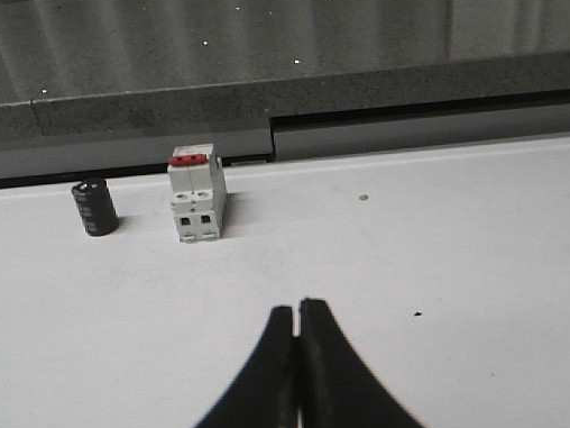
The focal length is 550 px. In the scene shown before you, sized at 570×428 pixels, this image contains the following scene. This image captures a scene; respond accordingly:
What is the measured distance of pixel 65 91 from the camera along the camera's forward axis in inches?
22.08

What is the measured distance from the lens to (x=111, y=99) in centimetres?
54.3

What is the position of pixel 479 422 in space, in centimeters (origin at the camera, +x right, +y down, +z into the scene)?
(10.6, 11.3, 30.6)

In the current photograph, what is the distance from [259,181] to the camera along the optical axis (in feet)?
1.848

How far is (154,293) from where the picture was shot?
433 millimetres

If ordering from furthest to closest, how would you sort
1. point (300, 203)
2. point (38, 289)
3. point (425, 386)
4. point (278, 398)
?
1. point (300, 203)
2. point (38, 289)
3. point (425, 386)
4. point (278, 398)

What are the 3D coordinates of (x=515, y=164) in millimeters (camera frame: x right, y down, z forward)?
(225, -48, 536)

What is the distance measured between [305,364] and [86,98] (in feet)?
1.673

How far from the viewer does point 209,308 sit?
16.16 inches

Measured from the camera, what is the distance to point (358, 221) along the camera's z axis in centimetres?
48.2

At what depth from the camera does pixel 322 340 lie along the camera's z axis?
96mm

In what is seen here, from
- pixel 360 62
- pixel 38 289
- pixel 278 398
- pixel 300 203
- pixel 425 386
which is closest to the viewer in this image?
pixel 278 398

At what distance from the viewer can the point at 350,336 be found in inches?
14.56

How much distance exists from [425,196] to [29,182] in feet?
1.375

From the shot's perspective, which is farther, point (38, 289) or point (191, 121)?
point (191, 121)

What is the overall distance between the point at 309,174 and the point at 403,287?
0.194m

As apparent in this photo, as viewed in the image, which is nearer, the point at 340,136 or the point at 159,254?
the point at 159,254

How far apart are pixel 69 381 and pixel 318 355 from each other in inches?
12.70

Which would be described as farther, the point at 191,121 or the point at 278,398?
the point at 191,121

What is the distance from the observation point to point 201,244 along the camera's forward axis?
1.578ft

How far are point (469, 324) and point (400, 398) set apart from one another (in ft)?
0.253

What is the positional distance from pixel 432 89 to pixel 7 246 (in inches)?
16.77

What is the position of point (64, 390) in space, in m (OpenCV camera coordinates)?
(-0.140, 0.112, 0.361)
